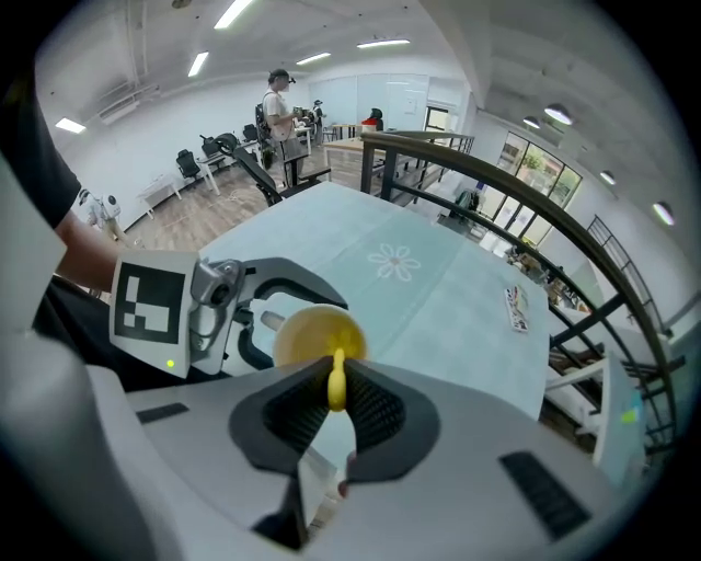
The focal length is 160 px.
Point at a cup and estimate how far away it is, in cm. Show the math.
Location: (312, 333)
Edge pixels: (275, 337), (362, 330)
Apparent size = sqrt((362 - 275)**2 + (337 - 330)**2) = 87 px
Actual size ~ 7.4 cm
Distance = focal length * actual size / apparent size = 160 * 7.4 / 87 = 13.6 cm
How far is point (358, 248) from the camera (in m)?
0.520
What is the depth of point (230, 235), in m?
0.583
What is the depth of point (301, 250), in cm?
51.7
